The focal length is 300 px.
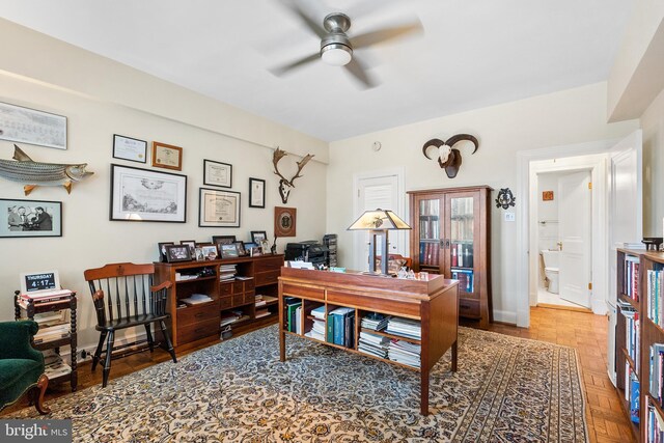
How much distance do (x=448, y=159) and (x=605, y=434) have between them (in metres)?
3.05

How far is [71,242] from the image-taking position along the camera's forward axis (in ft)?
8.79

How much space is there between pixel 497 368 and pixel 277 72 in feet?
10.2

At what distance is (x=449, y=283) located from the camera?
240 centimetres

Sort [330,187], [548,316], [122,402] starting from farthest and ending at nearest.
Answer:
[330,187]
[548,316]
[122,402]

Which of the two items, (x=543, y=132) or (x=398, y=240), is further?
(x=398, y=240)

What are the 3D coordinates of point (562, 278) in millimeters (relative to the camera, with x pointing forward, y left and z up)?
(5051, -3888, -961)

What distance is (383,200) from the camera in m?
4.82

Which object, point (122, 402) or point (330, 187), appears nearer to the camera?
point (122, 402)

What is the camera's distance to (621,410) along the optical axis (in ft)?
6.59

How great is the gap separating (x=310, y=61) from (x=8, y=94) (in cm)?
240

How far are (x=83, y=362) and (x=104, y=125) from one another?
2.19m

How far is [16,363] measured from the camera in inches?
67.9

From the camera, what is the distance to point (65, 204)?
2.65 m

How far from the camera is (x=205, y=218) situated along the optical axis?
146 inches

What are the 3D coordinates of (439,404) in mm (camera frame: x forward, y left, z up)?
(2043, -732, -1244)

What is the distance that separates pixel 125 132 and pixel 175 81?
30.2 inches

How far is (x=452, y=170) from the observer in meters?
4.09

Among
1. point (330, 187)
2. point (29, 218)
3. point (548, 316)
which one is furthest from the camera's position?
point (330, 187)

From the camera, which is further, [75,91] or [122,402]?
[75,91]

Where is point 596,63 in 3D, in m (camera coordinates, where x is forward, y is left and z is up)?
(2.84, -2.50, 1.49)

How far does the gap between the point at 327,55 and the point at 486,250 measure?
280cm

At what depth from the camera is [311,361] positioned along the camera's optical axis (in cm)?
269
